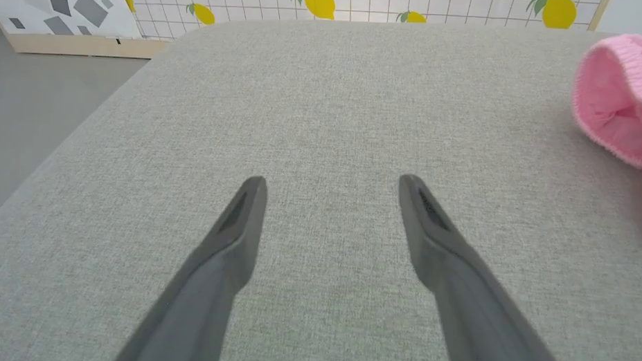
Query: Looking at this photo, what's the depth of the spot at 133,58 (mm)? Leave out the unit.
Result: 1112
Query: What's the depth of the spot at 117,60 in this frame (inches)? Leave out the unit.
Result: 44.0
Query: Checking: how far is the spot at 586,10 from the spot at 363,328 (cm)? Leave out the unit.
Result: 98.9
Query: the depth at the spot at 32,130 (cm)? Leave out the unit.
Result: 88.9
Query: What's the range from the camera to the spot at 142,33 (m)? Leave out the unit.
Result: 1.027
